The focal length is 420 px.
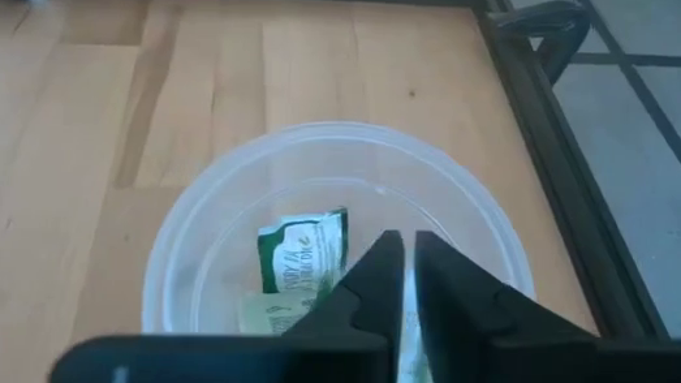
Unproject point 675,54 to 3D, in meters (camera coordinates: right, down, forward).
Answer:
(1.473, -0.604, 1.751)

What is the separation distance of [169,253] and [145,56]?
0.657ft

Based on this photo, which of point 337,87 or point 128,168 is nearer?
point 128,168

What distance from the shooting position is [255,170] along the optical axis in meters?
0.137

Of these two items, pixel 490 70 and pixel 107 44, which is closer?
pixel 107 44

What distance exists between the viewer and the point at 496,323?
0.203ft

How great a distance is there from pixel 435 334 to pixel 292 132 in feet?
0.268

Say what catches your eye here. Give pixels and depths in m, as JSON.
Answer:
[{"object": "black frame rail", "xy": [544, 121], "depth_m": 0.258}]

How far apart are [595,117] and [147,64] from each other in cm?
161.8

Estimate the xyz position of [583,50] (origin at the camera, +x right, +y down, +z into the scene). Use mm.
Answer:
(1018, -590, 1690)

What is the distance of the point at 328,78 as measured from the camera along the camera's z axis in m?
0.276

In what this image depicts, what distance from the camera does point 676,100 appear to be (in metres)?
1.584

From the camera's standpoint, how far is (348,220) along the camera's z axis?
177mm

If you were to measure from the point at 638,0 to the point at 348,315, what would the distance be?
2568 millimetres

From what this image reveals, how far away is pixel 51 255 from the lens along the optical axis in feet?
0.651

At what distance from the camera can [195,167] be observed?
0.757 ft

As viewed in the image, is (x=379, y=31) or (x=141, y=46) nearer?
(x=141, y=46)

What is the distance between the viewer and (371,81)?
278 mm
